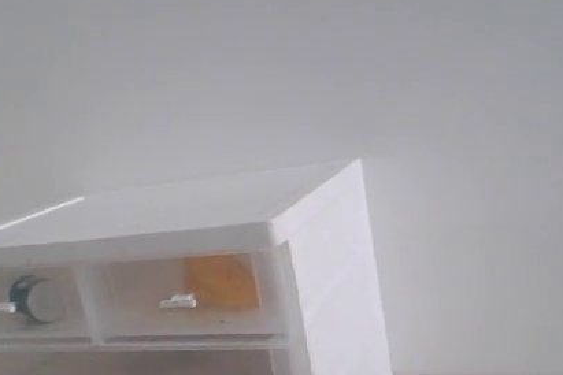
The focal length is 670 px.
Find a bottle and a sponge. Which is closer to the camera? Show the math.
Bottle: at (34, 300), depth ≈ 57.5 cm
Sponge: at (219, 283), depth ≈ 50.2 cm
Depths: 50.2 < 57.5
Closer: sponge
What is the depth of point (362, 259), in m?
0.651
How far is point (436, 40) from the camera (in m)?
0.607
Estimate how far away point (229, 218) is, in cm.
49.0
